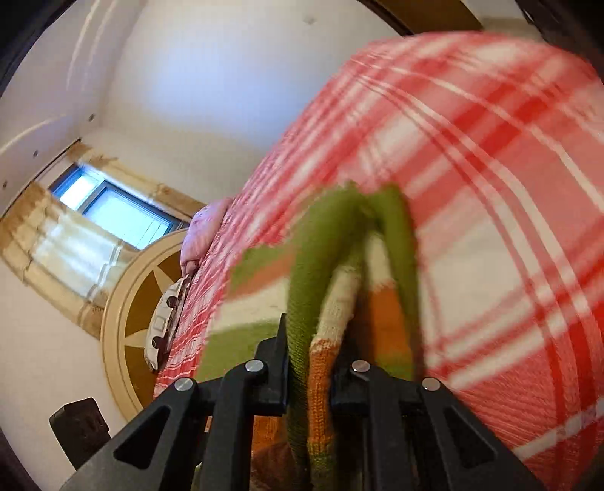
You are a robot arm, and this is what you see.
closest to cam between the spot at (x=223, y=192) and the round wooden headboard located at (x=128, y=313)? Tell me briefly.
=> The round wooden headboard located at (x=128, y=313), it seems.
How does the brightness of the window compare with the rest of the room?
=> The window is much brighter than the rest of the room, which is fairly dim.
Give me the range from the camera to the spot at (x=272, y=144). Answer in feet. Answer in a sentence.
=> Its depth is about 6.8 ft.
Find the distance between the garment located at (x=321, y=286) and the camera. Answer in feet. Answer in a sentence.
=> The depth is 0.3 ft.
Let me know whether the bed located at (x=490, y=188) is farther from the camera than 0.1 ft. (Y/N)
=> Y.
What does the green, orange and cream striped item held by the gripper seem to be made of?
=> Knitted fabric or yarn
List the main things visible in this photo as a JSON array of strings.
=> ["bed", "red and white plaid bedspread", "striped knitted garment", "black gripper", "pink pillow", "headboard", "window", "curtains"]
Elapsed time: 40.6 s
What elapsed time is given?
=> The elapsed time given is 40.6 s.
